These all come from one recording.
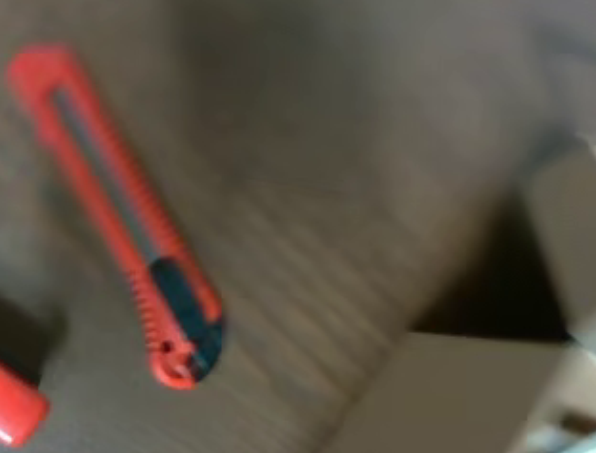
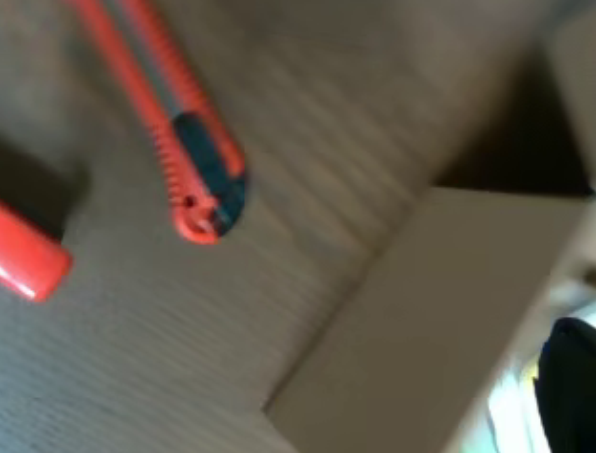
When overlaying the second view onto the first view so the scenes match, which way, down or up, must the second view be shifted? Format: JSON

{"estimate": "down"}

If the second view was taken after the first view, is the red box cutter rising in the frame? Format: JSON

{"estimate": "yes"}

